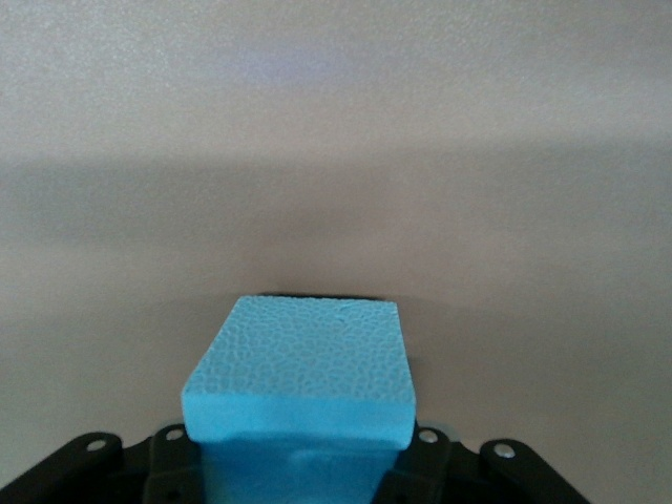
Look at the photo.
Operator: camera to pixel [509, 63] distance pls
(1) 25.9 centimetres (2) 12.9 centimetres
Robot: 2
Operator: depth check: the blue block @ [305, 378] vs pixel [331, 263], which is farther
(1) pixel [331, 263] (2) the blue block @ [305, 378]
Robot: 1
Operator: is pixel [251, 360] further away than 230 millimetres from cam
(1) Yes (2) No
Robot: 2
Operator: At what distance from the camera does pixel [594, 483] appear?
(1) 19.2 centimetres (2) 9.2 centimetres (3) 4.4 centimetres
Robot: 1
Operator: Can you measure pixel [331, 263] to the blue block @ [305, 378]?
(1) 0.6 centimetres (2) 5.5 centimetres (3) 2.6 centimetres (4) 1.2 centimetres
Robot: 2
